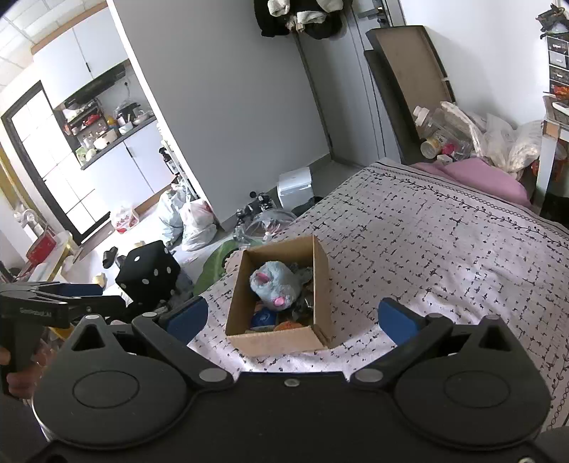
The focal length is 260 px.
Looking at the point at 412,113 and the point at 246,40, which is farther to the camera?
the point at 246,40

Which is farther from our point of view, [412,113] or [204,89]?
[204,89]

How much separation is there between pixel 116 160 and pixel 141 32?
1.521m

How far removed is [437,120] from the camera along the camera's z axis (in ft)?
2.316

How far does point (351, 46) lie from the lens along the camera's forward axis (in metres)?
1.096

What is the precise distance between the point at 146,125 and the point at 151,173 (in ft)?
1.586

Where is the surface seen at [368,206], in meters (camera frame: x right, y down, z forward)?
(0.195, -0.073, 0.653)

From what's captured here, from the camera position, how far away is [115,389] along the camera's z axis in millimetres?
43

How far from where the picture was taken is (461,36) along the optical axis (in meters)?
0.628

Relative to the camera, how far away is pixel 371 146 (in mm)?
1493

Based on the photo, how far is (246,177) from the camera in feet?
5.212

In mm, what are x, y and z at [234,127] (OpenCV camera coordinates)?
(-328, -613, 1414)

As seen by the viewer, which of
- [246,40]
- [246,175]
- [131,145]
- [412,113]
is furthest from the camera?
[131,145]

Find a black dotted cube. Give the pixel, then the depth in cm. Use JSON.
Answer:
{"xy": [149, 274], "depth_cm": 121.0}

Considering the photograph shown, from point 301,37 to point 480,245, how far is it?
5.045 feet

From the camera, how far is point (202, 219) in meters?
1.536

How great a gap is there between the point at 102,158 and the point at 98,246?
36.16 inches

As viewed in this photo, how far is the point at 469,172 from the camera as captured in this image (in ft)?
2.002
